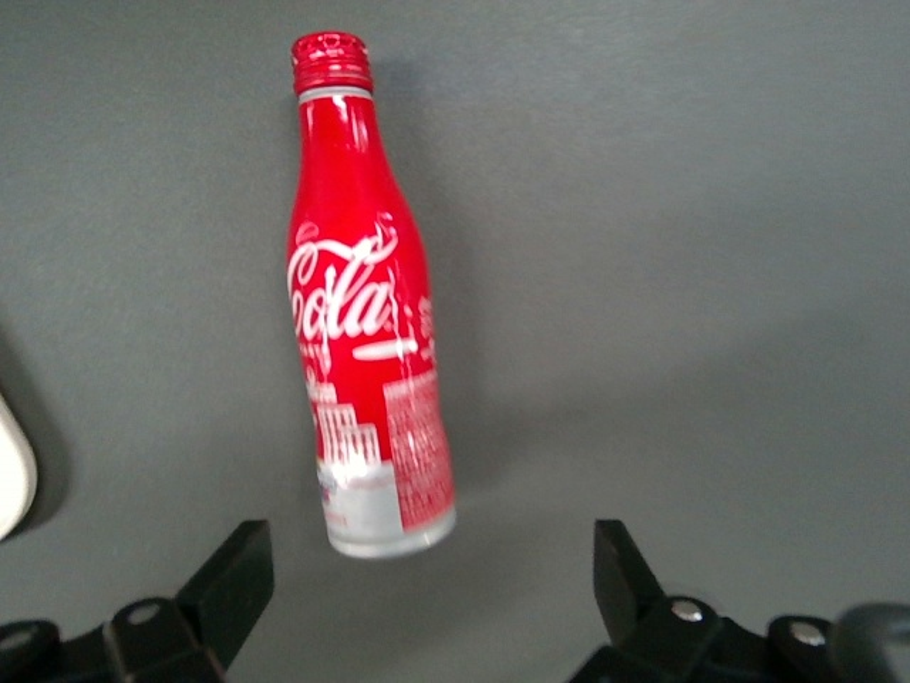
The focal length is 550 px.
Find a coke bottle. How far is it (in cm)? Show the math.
Location: (364, 308)
Endpoints: (327, 32), (393, 556)
Size in the image = √((393 - 327)² + (556 - 32)²) = 528 px
Actual size ≈ 18.2 cm
Distance from the camera = focal length × actual size / size in the image = 550 × 18.2 / 528 = 19.0 cm
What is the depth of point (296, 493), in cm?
24.1
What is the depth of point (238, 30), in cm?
21.3
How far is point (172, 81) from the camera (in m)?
0.214
